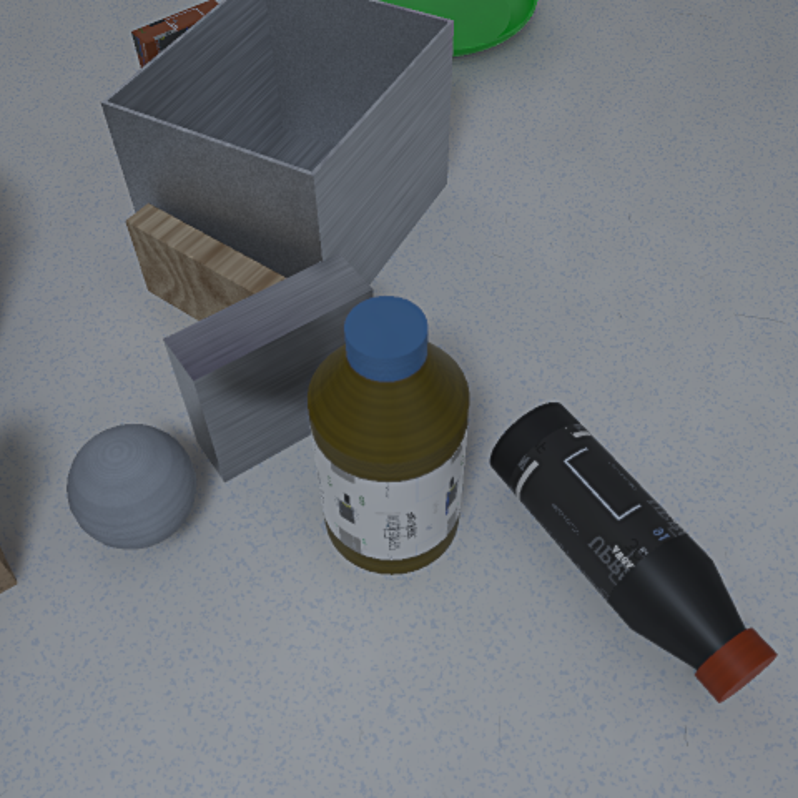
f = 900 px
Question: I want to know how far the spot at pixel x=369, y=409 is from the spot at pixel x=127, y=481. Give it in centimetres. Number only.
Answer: 11.9

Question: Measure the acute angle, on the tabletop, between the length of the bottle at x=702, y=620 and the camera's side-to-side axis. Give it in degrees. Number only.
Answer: 57

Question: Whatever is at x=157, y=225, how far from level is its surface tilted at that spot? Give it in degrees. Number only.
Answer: 1

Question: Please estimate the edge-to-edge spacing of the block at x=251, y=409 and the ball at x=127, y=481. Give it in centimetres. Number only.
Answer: 1.2

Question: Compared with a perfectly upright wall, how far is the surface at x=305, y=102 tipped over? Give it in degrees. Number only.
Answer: 0

